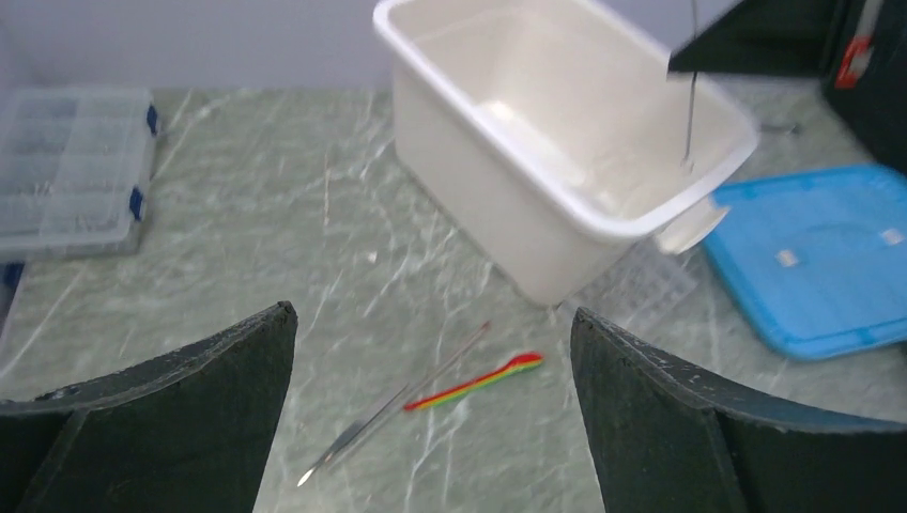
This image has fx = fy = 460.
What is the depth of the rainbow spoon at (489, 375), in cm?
44.7
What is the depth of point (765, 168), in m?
0.66
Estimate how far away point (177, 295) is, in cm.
44.3
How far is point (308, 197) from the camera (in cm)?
52.3
